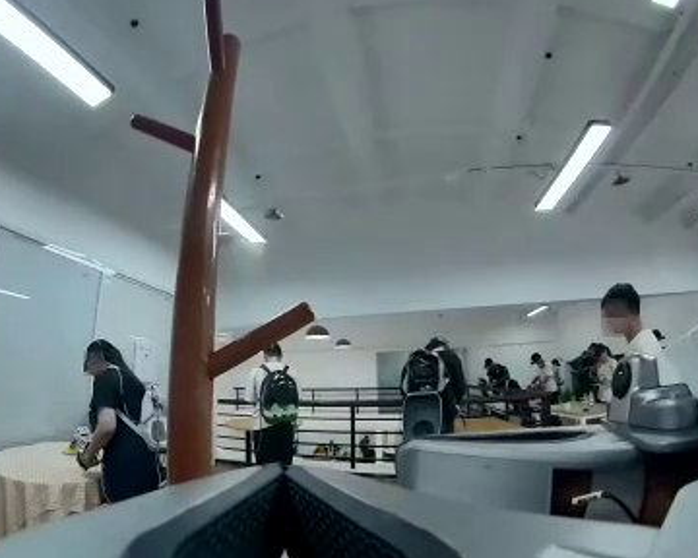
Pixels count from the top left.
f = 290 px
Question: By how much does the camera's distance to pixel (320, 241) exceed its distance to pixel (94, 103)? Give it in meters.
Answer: My estimate is 3.14 meters.

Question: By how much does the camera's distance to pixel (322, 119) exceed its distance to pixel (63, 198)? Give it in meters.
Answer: My estimate is 0.98 meters.

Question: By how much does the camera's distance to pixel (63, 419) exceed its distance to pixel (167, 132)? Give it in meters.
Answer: My estimate is 1.20 meters.

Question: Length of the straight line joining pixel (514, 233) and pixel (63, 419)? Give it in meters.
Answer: roughly 5.52 meters

